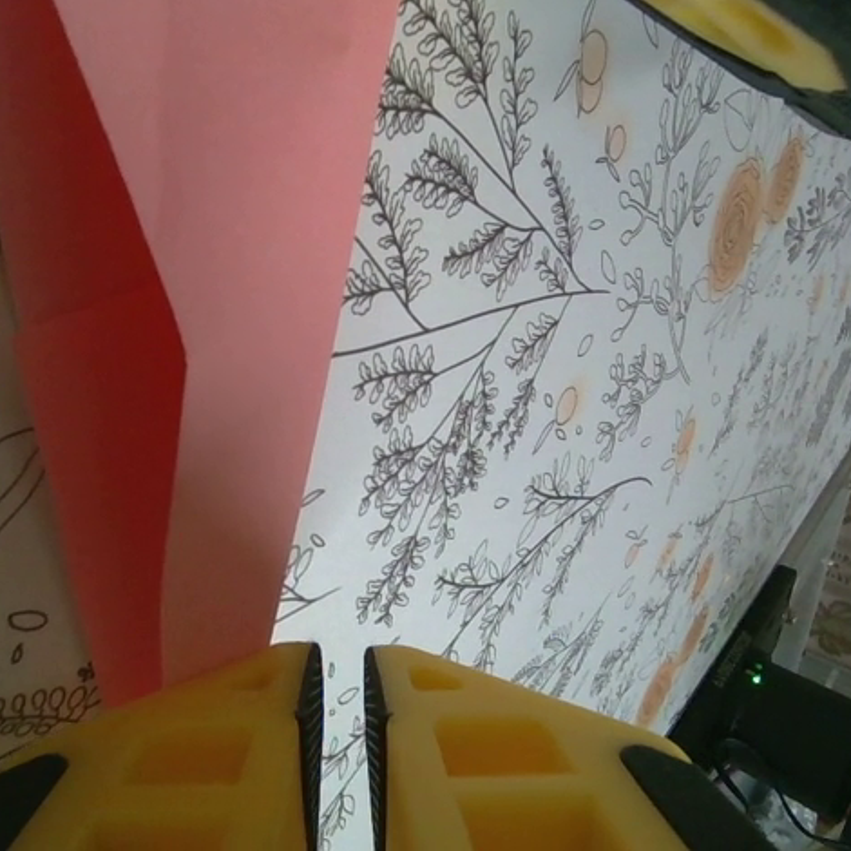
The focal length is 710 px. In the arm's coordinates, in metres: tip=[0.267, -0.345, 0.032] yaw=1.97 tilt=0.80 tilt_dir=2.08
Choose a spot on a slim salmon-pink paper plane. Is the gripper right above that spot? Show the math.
Slim salmon-pink paper plane: pixel (176, 131)
Going straight down, the gripper lands at: (264, 622)
Error right in the image ≈ -0.011 m
Error up in the image ≈ 0.067 m
Image right, in the arm's axes = (cos(yaw), sin(yaw)) = (cos(1.97), sin(1.97)) = (-0.389, 0.921)
Image up, in the arm's axes = (-sin(yaw), cos(yaw)) = (-0.921, -0.389)
Move = error right × image right + error up × image up = -0.011 × (-0.389, 0.921) + 0.067 × (-0.921, -0.389) = (-0.057, -0.036) m
Goal = tip + move = (0.267, -0.345) + (-0.057, -0.036) = (0.210, -0.381) m
Length of the move = √((-0.057)² + (-0.036)²) = 0.067 m
Lined up (within 0.02 m)? 0.067 ≥ 0.02, so no
